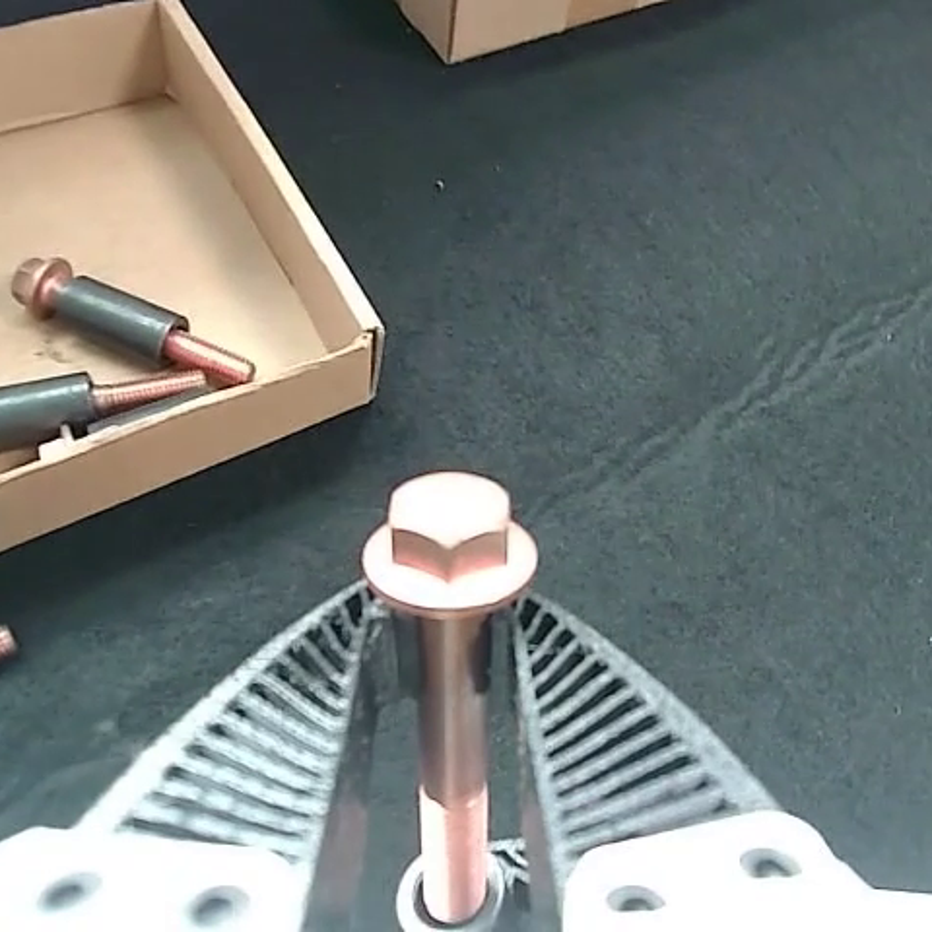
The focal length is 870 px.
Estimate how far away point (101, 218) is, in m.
0.300
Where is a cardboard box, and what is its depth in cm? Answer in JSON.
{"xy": [92, 136], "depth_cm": 31.2}
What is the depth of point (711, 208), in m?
0.367
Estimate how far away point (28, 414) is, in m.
0.251
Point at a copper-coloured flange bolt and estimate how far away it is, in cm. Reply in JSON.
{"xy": [103, 311], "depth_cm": 26.9}
